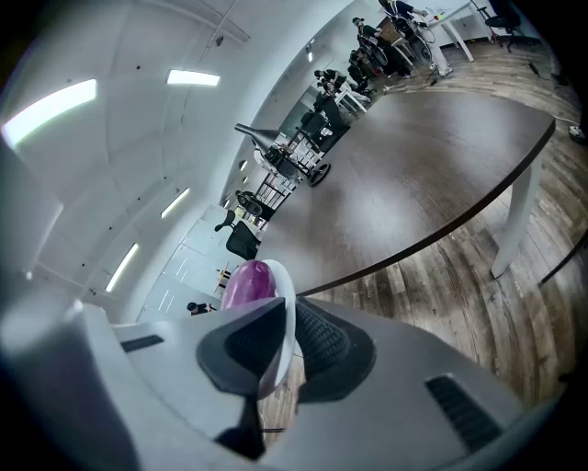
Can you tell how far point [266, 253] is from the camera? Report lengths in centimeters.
Maybe 79.5 centimeters.
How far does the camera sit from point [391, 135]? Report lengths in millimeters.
It's roughly 325 millimeters from the lens.
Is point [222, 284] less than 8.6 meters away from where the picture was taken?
yes
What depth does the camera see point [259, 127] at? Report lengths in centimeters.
Maybe 381.5 centimeters.
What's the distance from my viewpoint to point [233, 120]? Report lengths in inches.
About 118.3 inches.
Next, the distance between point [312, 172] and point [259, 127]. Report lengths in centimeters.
It comes to 449.0 centimeters.
